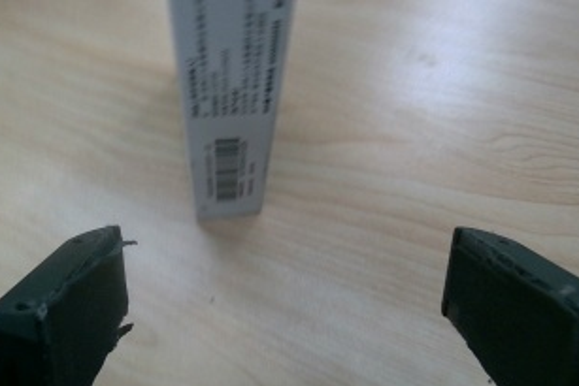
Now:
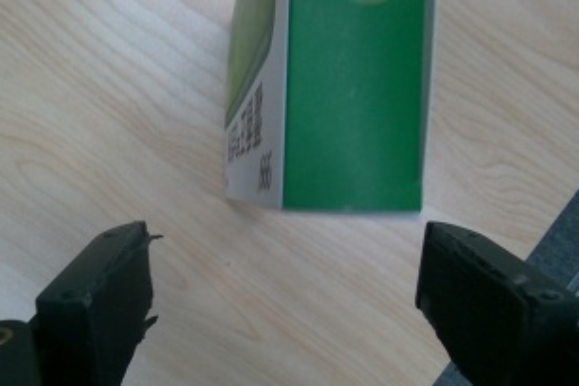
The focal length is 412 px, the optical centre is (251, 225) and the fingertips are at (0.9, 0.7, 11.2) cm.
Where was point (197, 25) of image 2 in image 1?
[146, 85]
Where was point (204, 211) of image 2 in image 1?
[171, 241]
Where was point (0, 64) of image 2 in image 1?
out of view
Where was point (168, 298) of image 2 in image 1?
[132, 363]
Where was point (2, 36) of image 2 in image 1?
out of view
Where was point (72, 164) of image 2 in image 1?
[8, 216]
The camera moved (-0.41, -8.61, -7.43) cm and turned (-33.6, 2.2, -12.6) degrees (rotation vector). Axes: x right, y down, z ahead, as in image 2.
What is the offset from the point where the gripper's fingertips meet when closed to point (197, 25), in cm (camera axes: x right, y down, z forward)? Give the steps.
Match in image 1: (146, 85)
Lens distortion: small
Without the rotation = (146, 85) rotated by (33.6, -2.2, 12.6) degrees = (153, -356)
Disparity in y = -356 - 25 = -381 px
Pixels from centre = -356 - 225 = -581 px
Depth = (focal length * move down - pixels from centre * move ahead) / disparity = (412 * (-8.61) - (-581) * (-7.43)) / (-381) = (-3547.32 - 4316.83) / (-381) = -7864.15 / (-381) = 20.6 cm
Right of the camera ~ -2.8 cm
Down from the camera ~ -10.2 cm
From the fingertips = (right, down, depth) - fingertips = (-2.8, -10.2, 20.6) - (0.9, 0.7, 11.2) = (-3.7, -10.9, 9.4) cm
Is that point where the fingertips would close? no
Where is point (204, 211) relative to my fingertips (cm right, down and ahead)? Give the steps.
Match in image 1: (171, 241)
Lens distortion: small
Without the rotation = (171, 241) rotated by (33.6, -2.2, 12.6) degrees = (166, -51)
Disparity in y = -51 - 211 = -262 px
Pixels from centre = -51 - 225 = -276 px
Depth = (focal length * move down - pixels from centre * move ahead) / disparity = (412 * (-8.61) - (-276) * (-7.43)) / (-262) = (-3547.32 - 2050.68) / (-262) = -5598 / (-262) = 21.4 cm
Right of the camera = (x - centre x) * depth / focal length = (204 - 251) * 21.4 / 412 = -2.4 cm
Down from the camera = (y - centre y) * depth / focal length = (211 - 225) * 21.4 / 412 = -0.7 cm
From the fingertips = (right, down, depth) - fingertips = (-2.4, -0.7, 21.4) - (0.9, 0.7, 11.2) = (-3.3, -1.4, 10.2) cm
Is that point where the fingertips would close? no
